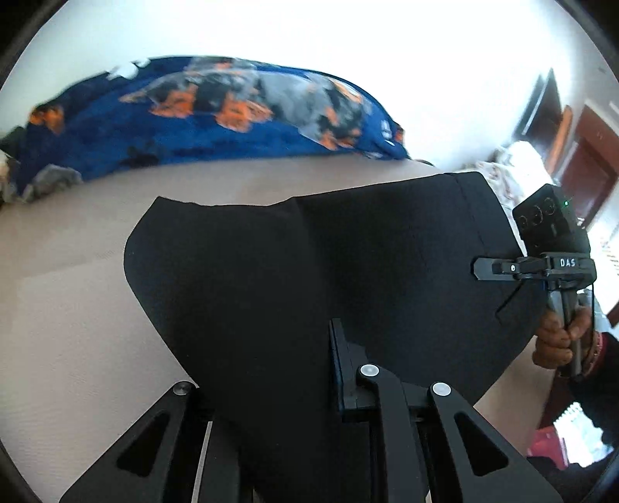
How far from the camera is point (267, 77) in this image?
0.300 meters

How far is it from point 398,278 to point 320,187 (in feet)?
0.721

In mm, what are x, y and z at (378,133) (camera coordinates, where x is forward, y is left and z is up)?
(447, -149, 279)

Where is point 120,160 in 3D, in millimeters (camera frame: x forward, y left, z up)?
(235, 270, 145)

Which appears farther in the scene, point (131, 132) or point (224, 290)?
point (131, 132)

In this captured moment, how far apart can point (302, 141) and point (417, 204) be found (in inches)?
10.38

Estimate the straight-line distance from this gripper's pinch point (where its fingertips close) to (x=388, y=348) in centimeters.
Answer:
5.2

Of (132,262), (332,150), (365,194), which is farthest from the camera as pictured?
(332,150)

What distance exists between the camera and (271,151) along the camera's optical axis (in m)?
0.351

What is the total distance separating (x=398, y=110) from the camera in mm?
566

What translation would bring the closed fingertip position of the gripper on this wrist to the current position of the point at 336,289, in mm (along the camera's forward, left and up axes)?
(16, -16, 18)

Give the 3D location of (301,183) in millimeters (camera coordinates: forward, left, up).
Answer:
(328, 13, 112)

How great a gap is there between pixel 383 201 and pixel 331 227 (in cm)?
5.1

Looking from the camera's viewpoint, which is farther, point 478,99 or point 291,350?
point 478,99

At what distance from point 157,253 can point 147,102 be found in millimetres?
280

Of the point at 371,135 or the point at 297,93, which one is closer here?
the point at 297,93

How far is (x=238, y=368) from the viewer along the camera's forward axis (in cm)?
9.5

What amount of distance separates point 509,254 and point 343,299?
0.509ft

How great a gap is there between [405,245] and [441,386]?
119mm

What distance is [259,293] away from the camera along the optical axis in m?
0.125

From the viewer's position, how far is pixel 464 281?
156 mm

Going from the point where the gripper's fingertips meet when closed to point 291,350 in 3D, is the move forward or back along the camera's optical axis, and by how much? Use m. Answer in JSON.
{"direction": "back", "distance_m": 0.020}

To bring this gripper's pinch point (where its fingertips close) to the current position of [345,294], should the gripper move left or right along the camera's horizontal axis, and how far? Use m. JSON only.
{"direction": "right", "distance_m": 0.022}

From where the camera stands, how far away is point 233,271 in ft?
0.417

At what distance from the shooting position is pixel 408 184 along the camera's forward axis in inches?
7.40

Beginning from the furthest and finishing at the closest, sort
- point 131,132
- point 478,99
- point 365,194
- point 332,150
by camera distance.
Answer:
1. point 478,99
2. point 332,150
3. point 131,132
4. point 365,194

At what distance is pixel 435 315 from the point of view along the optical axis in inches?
5.76
